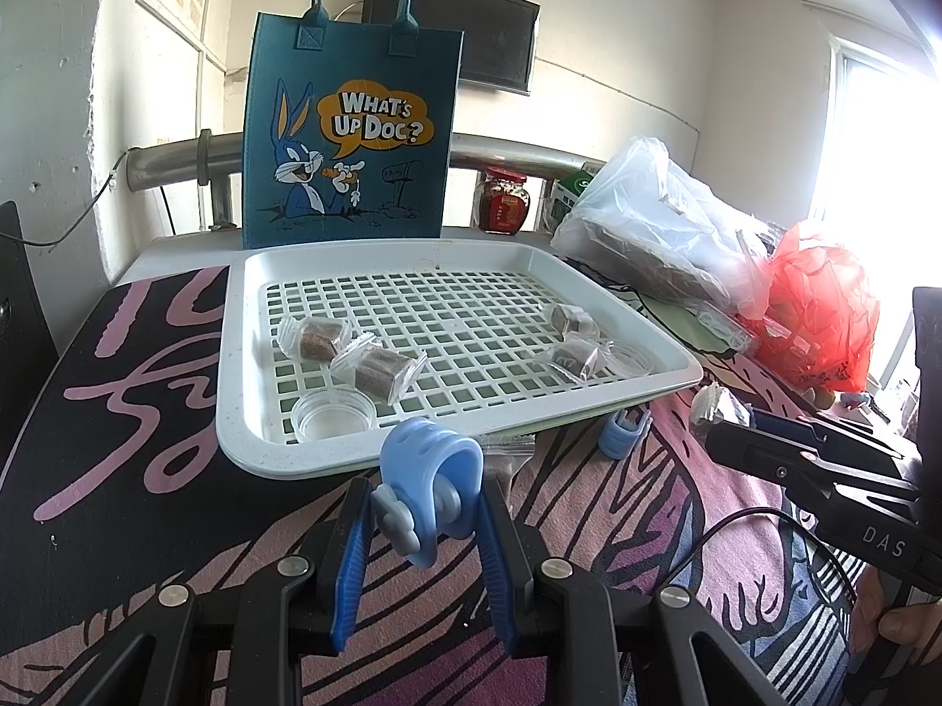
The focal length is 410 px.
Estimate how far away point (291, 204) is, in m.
0.43
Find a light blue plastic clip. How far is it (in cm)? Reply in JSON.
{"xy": [428, 483], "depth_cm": 9.8}
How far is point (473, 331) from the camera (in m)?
0.29
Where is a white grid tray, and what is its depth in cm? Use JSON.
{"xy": [260, 451], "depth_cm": 14.8}
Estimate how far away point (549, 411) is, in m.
0.18
